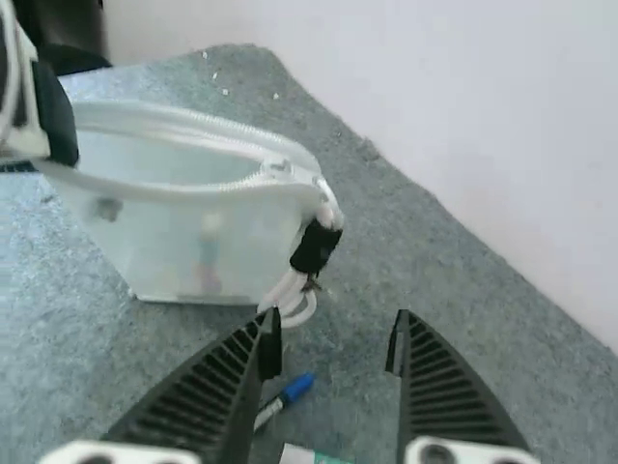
| lens-to-pale wall at (435, 116) distance | 464 mm. |
| camera-nearest of the spot at (342, 47) and the blue pen at (284, 394) | The blue pen at (284, 394). |
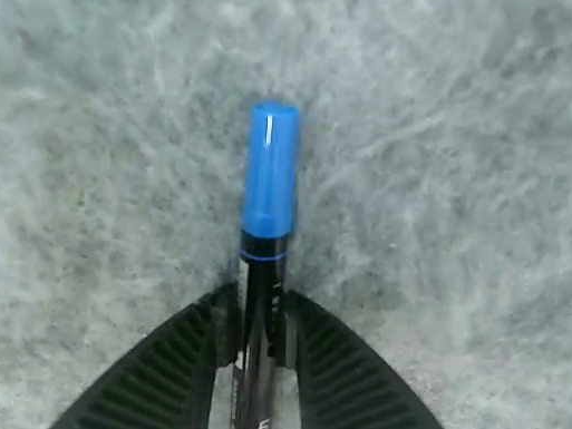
| lens-to-desk at (504, 123) distance | 99 mm. |
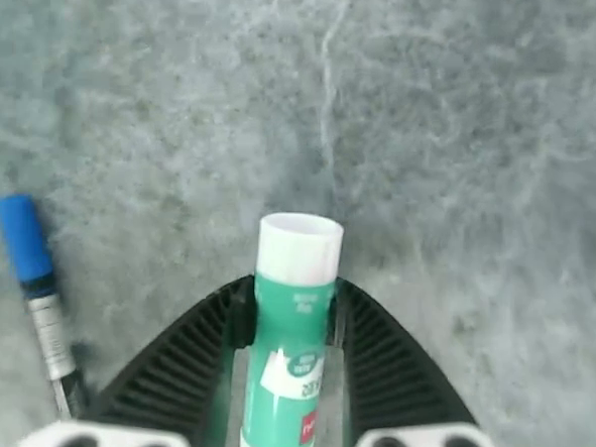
| lens-to-glue stick at (294, 309) distance | 113 mm. |
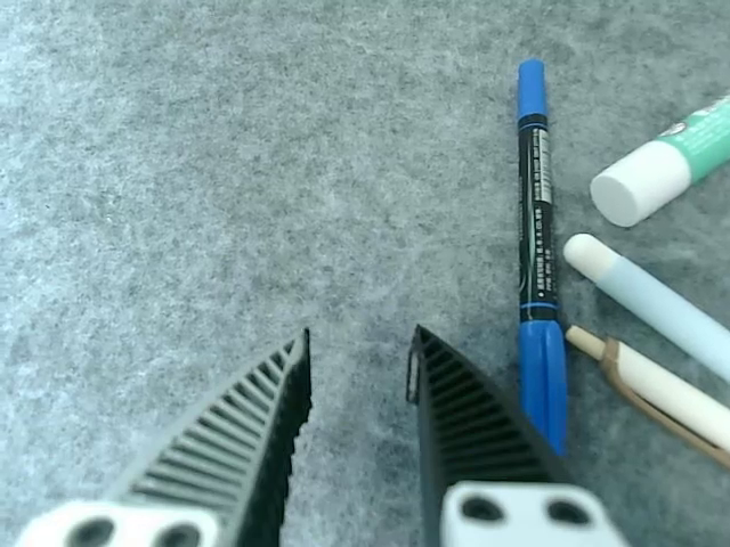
| lens-to-marker at (536, 229) distance | 164 mm. |
